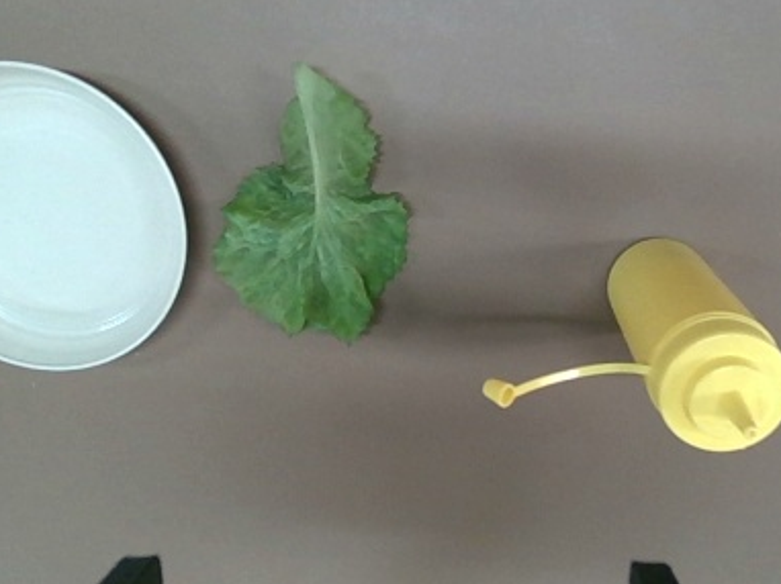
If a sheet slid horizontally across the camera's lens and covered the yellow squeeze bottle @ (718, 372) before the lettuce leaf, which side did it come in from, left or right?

Right.

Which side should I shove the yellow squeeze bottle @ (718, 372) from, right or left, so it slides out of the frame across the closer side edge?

Left.

